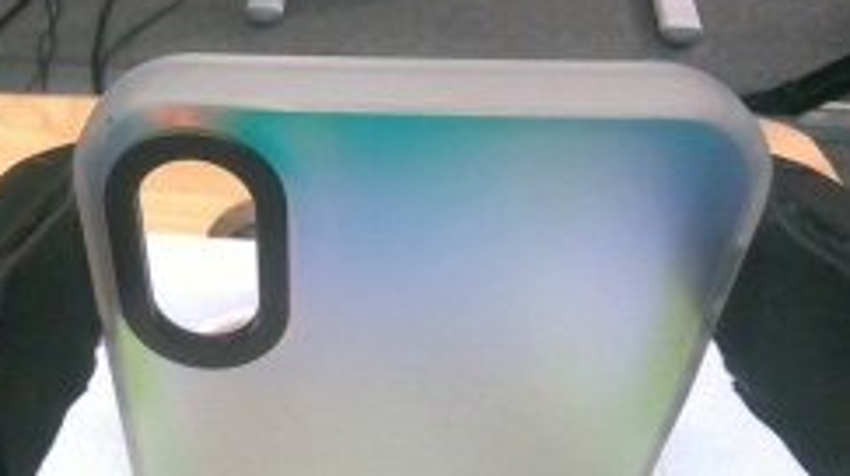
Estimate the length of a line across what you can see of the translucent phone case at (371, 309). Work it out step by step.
Real size ~ 6.3 cm
Opposite edges: (99, 309), (718, 309)
Size in pixels = 718 - 99 = 619 px
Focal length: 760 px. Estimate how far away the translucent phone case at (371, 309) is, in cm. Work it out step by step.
Distance from the camera = focal length * real size / size in pixels = 760 * 6.3 / 619 = 7.7 cm
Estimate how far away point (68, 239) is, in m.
0.08
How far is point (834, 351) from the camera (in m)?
0.07
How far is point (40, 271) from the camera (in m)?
0.07
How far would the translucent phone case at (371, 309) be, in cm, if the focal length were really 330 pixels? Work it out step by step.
Distance from the camera = focal length * real size / size in pixels = 330 * 6.3 / 619 = 3.4 cm
